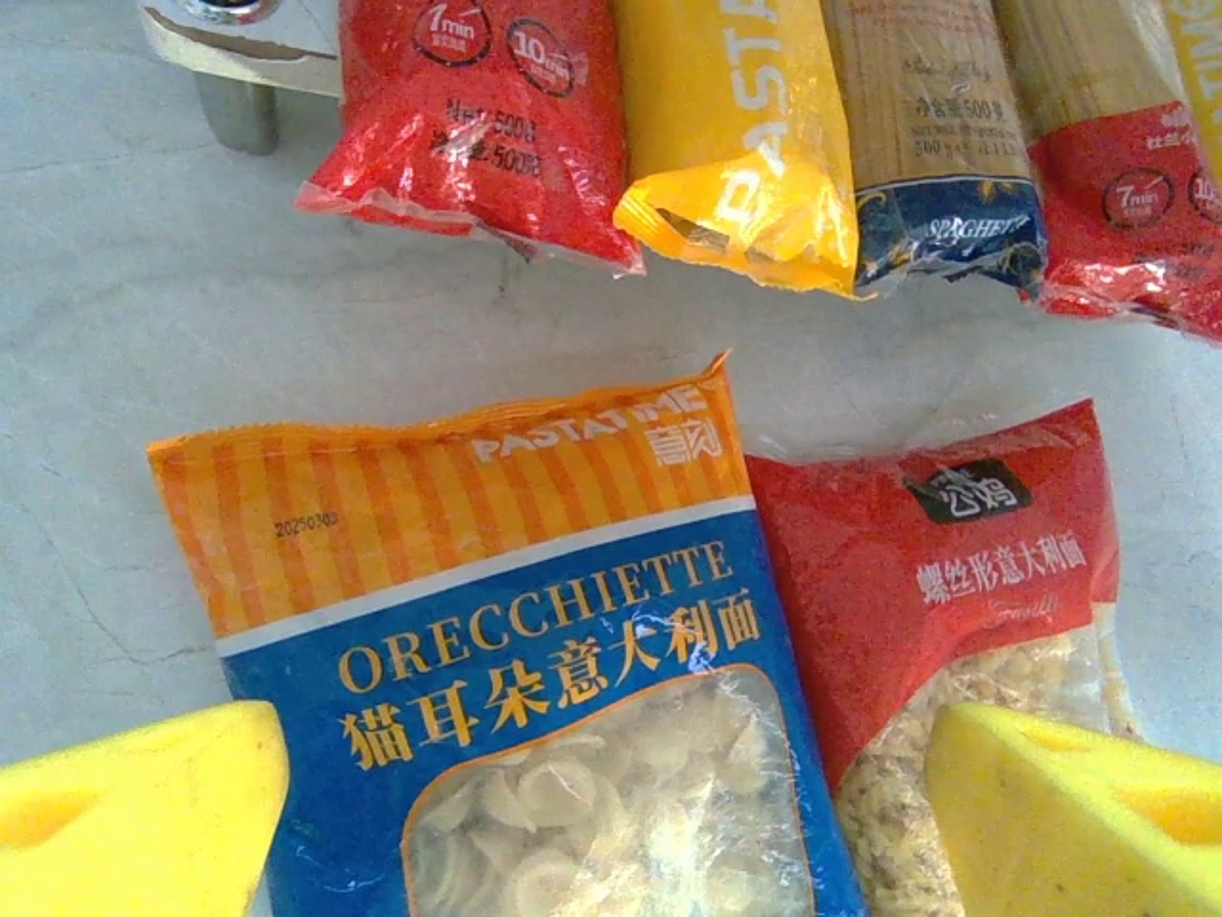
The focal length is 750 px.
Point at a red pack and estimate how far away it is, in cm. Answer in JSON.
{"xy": [482, 106], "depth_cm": 17.9}
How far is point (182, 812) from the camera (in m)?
0.072
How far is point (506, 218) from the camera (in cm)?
19.5
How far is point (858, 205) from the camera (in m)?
0.240
